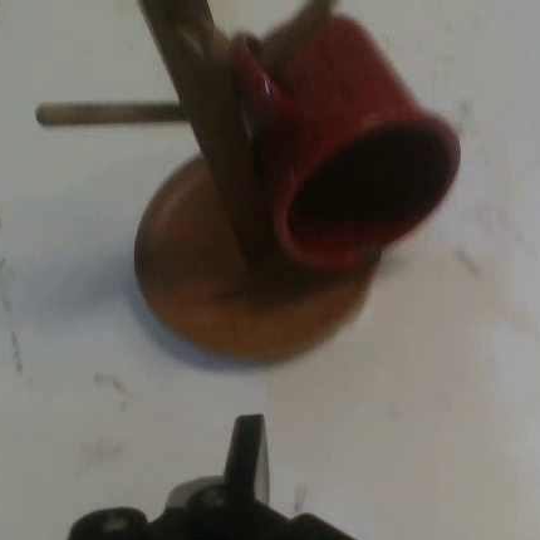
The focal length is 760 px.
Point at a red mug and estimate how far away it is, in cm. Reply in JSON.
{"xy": [359, 163], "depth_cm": 42.7}
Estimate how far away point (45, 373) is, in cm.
44.7
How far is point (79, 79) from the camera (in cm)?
54.1
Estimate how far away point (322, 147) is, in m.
0.339
